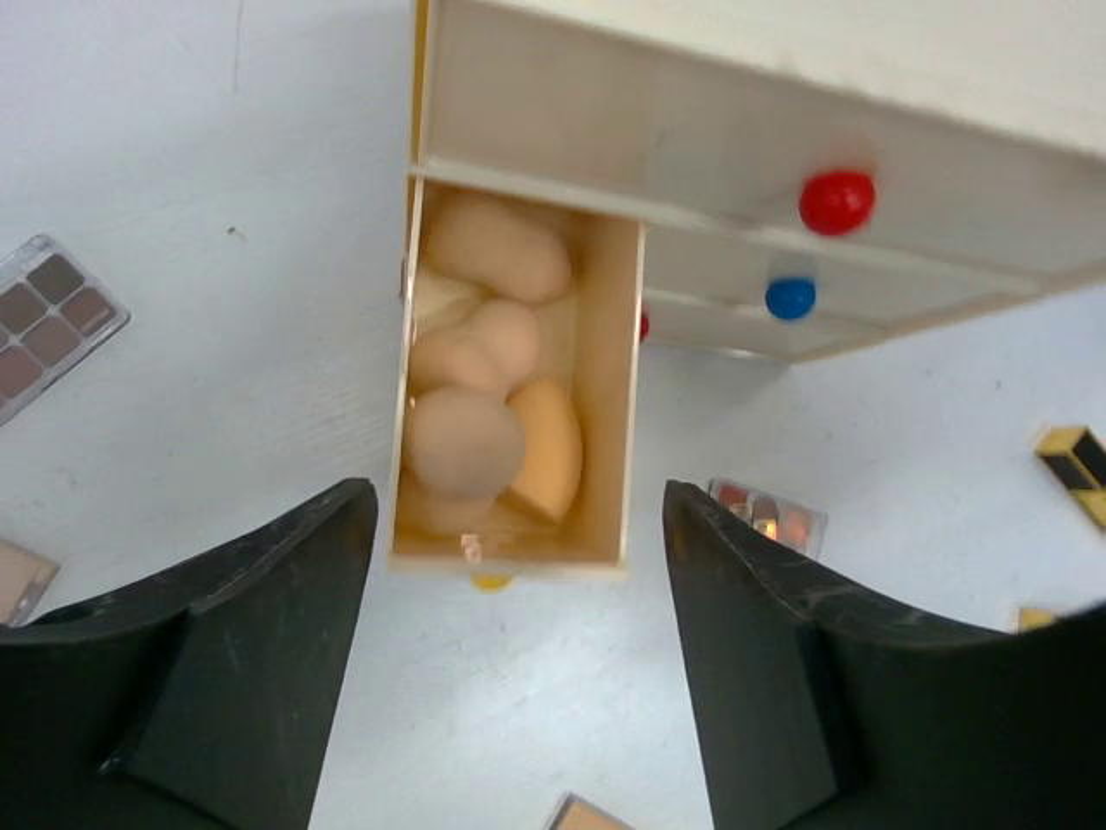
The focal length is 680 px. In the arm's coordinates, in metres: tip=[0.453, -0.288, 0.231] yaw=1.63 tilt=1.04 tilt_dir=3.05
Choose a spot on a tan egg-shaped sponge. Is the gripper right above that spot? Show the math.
Tan egg-shaped sponge: pixel (462, 440)
Spot straight below the gripper: (472, 503)
Gap right in the image ≈ -0.004 m
Gap up in the image ≈ 0.019 m
Image right, in the arm's axes = (cos(yaw), sin(yaw)) = (cos(1.63), sin(1.63)) = (-0.059, 0.998)
Image up, in the arm's axes = (-sin(yaw), cos(yaw)) = (-0.998, -0.059)
Move = gap right × image right + gap up × image up = -0.004 × (-0.059, 0.998) + 0.019 × (-0.998, -0.059) = (-0.019, -0.005) m
Target = tip + move = (0.453, -0.288) + (-0.019, -0.005) = (0.434, -0.293) m
Distance to move = √((-0.019)² + (-0.005)²) = 0.01965 m
Lined up (within 0.02 m)? 0.01965 < 0.02, so yes
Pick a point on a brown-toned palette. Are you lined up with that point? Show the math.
Brown-toned palette: pixel (59, 312)
Spot straight below the gripper: (472, 503)
Gap right in the image ≈ -0.177 m
Gap up in the image ≈ 0.091 m
Image right, in the arm's axes = (cos(yaw), sin(yaw)) = (cos(1.63), sin(1.63)) = (-0.059, 0.998)
Image up, in the arm's axes = (-sin(yaw), cos(yaw)) = (-0.998, -0.059)
Move = gap right × image right + gap up × image up = -0.177 × (-0.059, 0.998) + 0.091 × (-0.998, -0.059) = (-0.080, -0.182) m
Target = tip + move = (0.453, -0.288) + (-0.080, -0.182) = (0.373, -0.470) m
Distance to move = √((-0.080)² + (-0.182)²) = 0.199 m
Lined up (within 0.02 m)? 0.199 ≥ 0.02, so no
